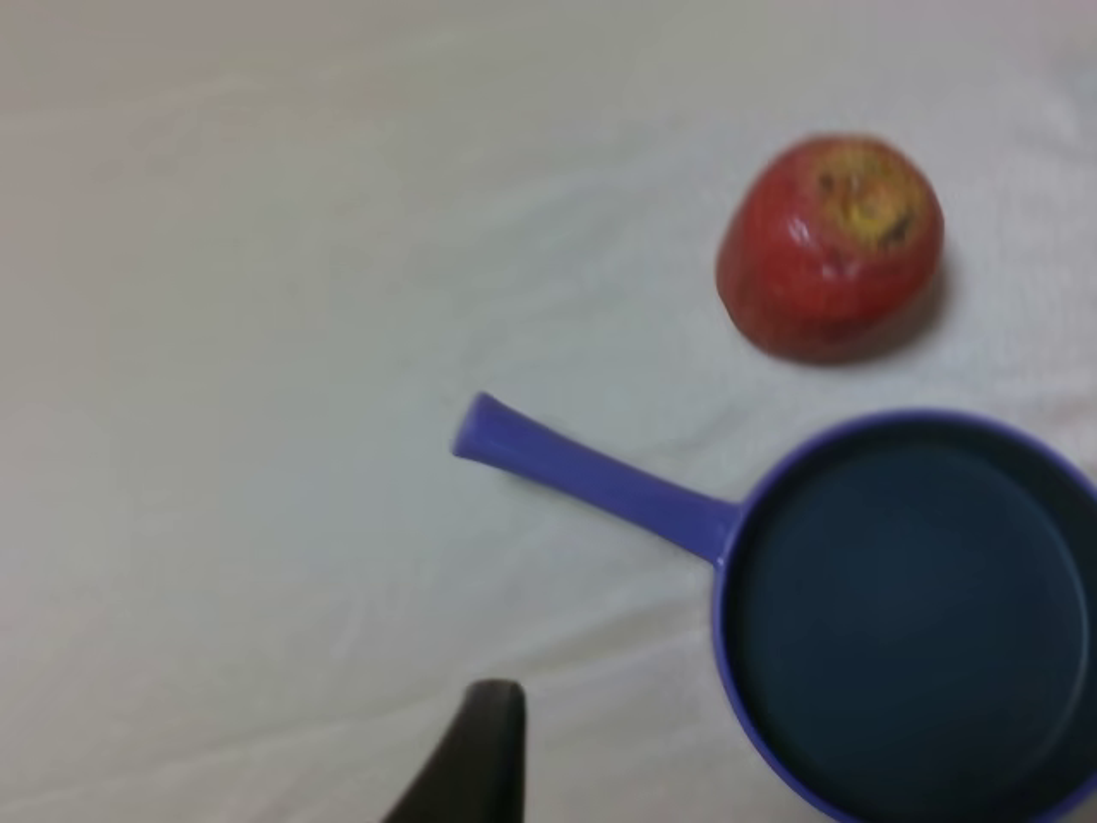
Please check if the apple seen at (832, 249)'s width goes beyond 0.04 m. Yes
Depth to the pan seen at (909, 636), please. 37.3 cm
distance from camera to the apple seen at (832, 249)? 33.6 cm
